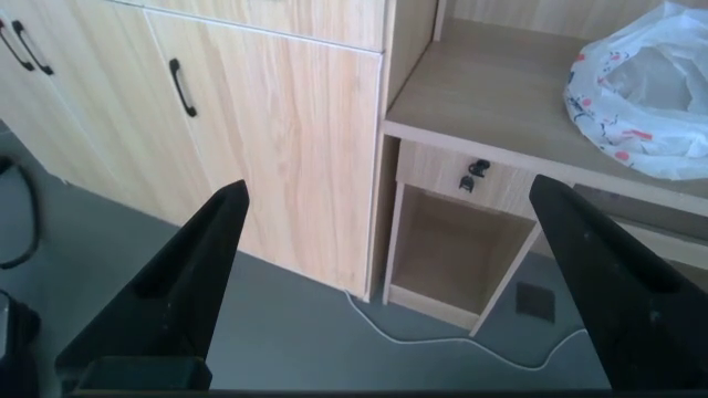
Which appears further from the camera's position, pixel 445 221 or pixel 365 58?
pixel 445 221

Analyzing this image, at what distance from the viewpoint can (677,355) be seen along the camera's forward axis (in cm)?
7.0

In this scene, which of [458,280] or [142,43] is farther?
[458,280]

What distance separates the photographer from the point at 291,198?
84.7cm

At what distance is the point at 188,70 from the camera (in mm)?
686

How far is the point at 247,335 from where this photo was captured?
3.397ft

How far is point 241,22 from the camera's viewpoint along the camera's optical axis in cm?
57.5

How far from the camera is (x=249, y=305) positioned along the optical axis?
42.91 inches

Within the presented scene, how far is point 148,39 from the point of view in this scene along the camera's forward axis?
669 mm

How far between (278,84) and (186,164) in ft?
1.357

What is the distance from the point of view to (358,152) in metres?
0.675

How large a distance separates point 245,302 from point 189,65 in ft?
2.274

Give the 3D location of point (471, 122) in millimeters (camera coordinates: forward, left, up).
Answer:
(608, -198, 149)

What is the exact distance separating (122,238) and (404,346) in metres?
0.980

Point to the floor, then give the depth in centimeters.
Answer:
[331,331], 105.9 centimeters

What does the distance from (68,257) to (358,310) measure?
95.1 centimetres

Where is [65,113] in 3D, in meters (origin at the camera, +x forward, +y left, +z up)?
(0.957, 0.769, 0.262)

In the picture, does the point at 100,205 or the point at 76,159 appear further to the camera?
the point at 100,205
